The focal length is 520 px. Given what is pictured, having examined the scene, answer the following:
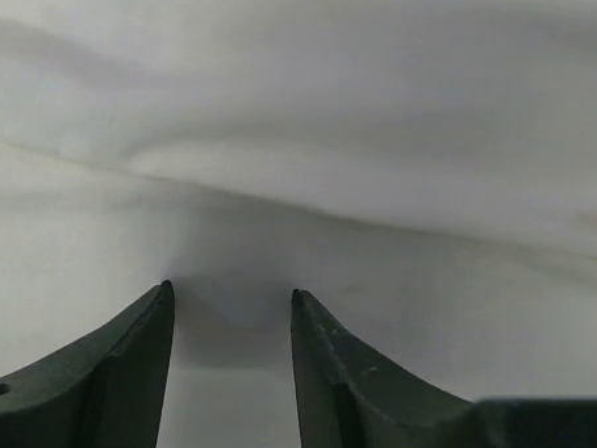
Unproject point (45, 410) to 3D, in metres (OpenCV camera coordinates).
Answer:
(-0.030, 0.023, 0.059)

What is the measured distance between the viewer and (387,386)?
0.080m

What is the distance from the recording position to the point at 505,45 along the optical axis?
0.448 ft

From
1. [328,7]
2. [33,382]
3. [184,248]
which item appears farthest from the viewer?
[184,248]

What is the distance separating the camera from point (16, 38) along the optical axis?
12.5cm

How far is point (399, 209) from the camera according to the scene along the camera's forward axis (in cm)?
15.1

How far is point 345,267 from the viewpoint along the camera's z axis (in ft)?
0.513

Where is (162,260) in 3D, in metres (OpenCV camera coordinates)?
(-0.041, 0.011, 0.151)

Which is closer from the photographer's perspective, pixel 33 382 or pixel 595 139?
pixel 33 382

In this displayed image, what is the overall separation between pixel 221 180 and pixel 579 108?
98 millimetres

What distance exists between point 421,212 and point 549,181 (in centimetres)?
3.6

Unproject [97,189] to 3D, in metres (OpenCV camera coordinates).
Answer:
(-0.057, -0.010, 0.141)

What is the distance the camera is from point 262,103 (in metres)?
0.137

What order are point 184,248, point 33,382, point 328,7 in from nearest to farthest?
point 33,382 → point 328,7 → point 184,248

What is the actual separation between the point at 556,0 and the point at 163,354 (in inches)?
5.22

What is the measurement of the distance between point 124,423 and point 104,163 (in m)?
0.074

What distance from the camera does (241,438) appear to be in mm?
178

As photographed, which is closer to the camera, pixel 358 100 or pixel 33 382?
pixel 33 382

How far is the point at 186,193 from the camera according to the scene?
14.4 cm

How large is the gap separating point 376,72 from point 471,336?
8.9 centimetres

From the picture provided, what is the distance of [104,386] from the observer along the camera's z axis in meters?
0.079

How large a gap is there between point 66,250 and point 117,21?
6.6cm

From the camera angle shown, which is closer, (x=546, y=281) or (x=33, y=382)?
(x=33, y=382)
